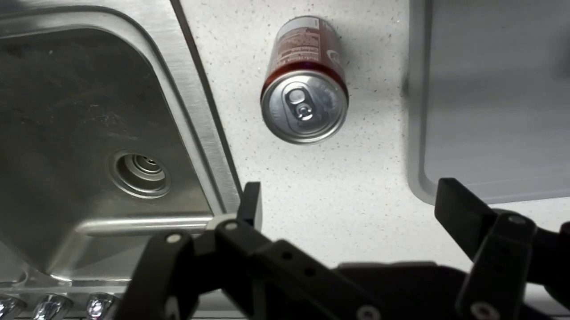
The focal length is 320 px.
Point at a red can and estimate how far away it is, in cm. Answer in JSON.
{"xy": [303, 91], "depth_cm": 19.4}
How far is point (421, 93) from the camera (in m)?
0.29
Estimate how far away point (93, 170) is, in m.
0.58
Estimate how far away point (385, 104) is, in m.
0.32
